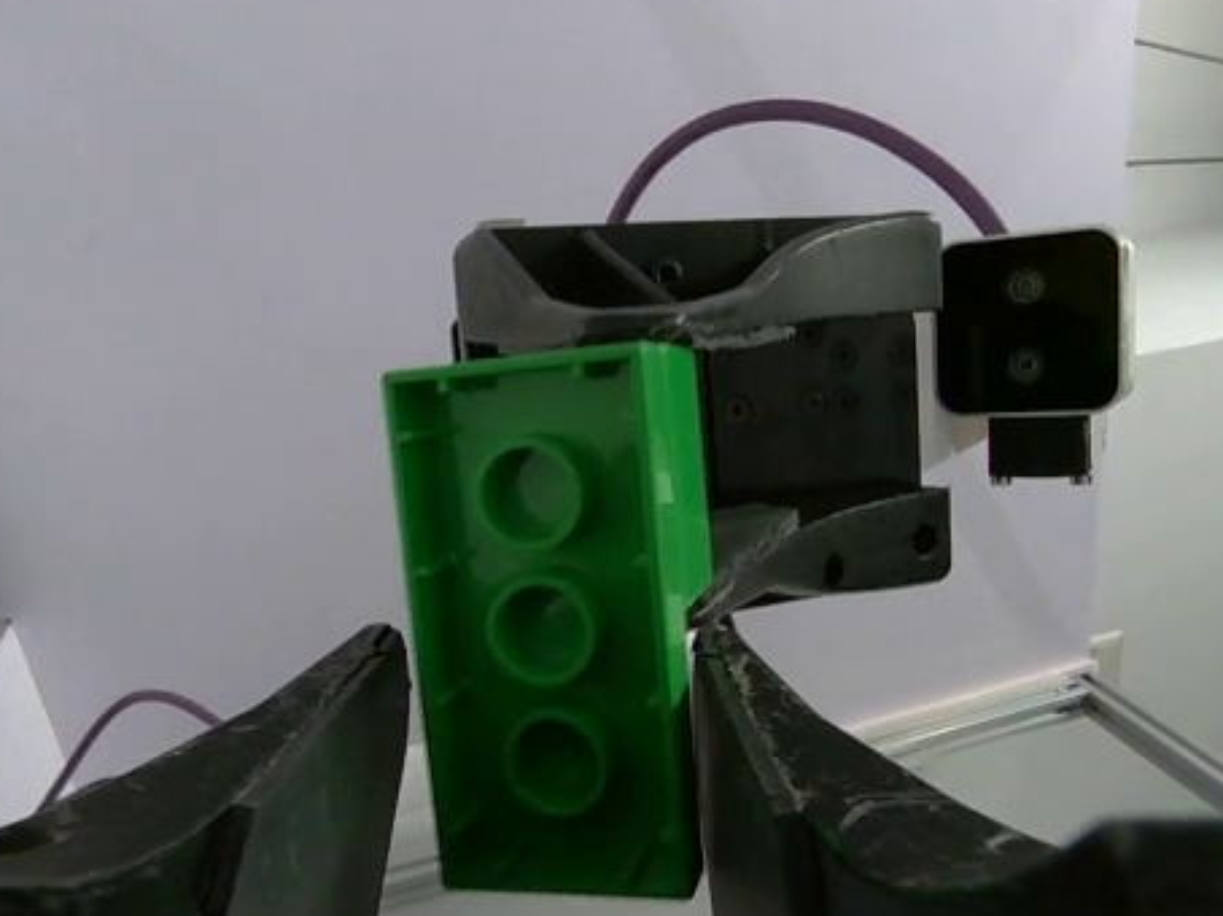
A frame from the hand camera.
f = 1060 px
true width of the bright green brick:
3.3 centimeters.
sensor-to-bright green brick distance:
12.6 centimeters.
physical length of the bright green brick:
6.5 centimeters.
